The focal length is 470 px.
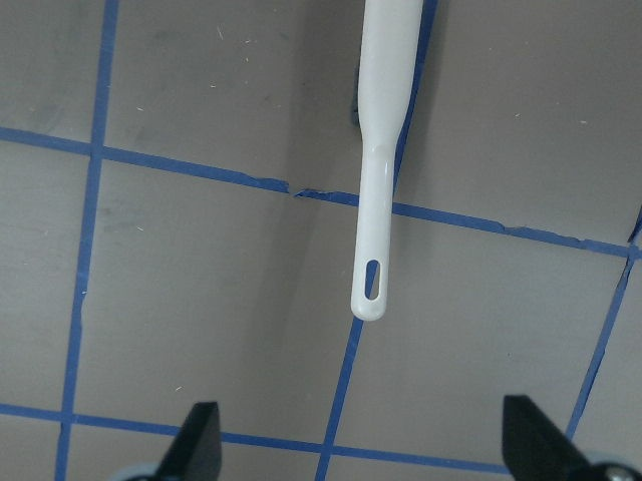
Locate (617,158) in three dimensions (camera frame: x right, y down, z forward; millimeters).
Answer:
(256, -72, 402)

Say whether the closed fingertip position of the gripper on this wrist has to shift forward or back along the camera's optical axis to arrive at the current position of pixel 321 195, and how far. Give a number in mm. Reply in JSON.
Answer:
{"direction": "forward", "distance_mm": 228}

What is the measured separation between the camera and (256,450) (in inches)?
17.28

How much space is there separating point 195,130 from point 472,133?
0.742ft

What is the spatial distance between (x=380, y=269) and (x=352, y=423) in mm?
195

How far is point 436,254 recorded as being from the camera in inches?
16.08

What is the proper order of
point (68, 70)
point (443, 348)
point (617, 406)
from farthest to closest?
point (617, 406), point (443, 348), point (68, 70)

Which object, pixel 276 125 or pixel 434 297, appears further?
pixel 434 297

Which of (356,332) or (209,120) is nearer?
(209,120)

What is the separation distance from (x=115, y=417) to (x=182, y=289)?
13.8cm

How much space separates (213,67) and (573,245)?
343 mm

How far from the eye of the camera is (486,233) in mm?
408

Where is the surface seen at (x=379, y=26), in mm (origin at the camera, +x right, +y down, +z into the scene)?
(39, -145, 313)

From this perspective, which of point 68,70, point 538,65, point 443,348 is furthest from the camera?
point 443,348

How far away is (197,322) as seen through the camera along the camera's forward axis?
0.405m

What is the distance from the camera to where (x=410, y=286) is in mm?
414

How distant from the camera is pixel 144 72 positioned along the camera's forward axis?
355 millimetres

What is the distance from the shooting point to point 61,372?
40.5 cm

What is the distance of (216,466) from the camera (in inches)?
5.49

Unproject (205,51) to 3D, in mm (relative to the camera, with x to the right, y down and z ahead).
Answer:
(-90, -146, 356)

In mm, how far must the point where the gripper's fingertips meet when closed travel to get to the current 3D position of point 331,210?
246

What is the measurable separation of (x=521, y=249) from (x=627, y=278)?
110 millimetres

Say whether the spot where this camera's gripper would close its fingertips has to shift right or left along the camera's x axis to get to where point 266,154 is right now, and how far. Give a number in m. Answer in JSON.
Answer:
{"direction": "left", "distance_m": 0.058}

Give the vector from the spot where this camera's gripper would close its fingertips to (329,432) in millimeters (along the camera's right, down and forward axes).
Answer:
(-5, 123, 281)

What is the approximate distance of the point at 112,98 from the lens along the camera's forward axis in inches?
14.09

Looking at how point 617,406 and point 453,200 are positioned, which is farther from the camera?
point 617,406

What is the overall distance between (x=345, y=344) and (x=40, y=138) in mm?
302
